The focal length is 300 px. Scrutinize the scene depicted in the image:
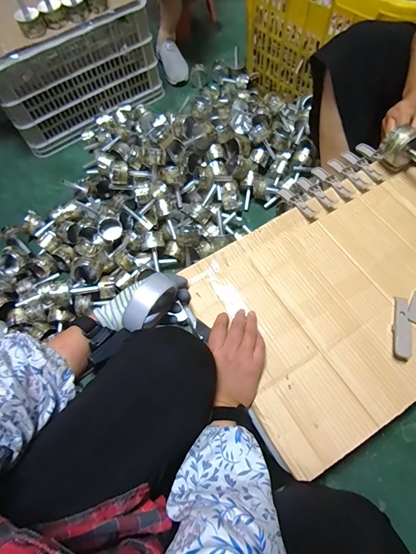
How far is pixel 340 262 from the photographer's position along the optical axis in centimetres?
51.1

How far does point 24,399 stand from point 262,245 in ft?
1.325

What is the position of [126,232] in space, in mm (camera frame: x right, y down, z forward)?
(-221, -122, 822)

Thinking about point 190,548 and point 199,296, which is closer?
point 190,548

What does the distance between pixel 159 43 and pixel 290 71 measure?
53.5cm

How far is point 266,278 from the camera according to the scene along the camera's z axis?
50.5 cm

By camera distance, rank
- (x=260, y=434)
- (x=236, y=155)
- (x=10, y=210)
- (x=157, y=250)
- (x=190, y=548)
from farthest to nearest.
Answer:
(x=10, y=210) → (x=236, y=155) → (x=157, y=250) → (x=260, y=434) → (x=190, y=548)

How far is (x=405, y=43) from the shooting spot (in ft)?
1.902

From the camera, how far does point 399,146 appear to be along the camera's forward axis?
51.9cm

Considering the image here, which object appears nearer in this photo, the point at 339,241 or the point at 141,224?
the point at 339,241

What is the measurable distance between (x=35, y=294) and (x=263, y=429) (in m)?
0.670

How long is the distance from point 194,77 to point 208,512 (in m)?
1.291

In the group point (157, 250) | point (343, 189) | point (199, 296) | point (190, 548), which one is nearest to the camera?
point (190, 548)

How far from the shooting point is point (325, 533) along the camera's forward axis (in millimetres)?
311

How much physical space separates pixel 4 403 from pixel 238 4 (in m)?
1.663

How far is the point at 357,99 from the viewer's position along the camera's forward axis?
65.4cm

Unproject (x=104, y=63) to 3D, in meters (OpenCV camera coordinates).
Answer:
(-0.323, -0.665, 0.940)

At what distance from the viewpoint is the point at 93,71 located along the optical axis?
94.0 centimetres

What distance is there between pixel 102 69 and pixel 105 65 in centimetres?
1.6

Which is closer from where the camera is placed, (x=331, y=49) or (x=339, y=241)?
(x=339, y=241)

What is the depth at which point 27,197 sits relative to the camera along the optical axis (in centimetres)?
103.3

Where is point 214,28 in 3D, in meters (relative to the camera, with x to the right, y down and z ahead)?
(0.031, -1.094, 1.329)

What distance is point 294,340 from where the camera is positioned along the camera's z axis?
1.507ft
